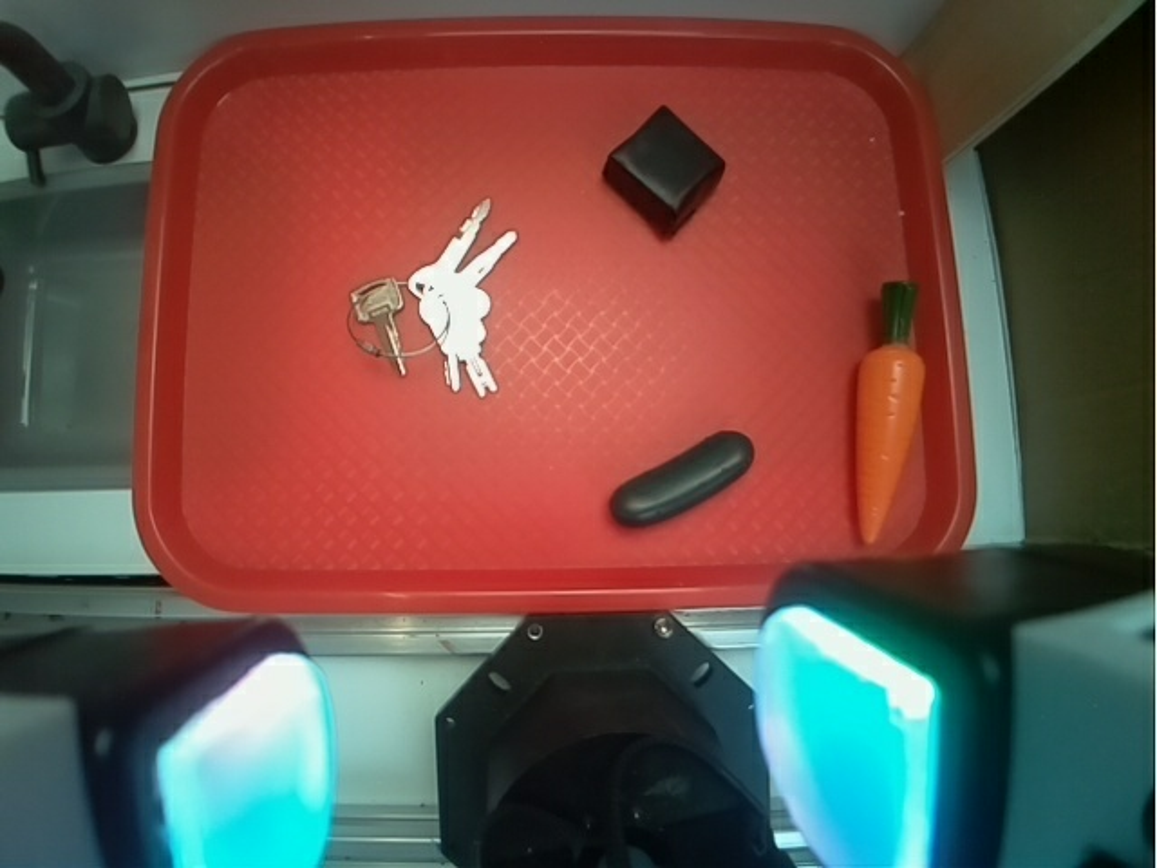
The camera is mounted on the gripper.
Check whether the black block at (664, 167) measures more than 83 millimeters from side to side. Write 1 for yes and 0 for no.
0
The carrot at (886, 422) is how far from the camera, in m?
0.290 meters
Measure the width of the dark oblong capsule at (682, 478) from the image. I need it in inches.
1.0 inches
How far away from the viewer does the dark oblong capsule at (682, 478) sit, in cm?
28.7 centimeters
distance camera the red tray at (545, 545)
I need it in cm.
29.8 centimeters
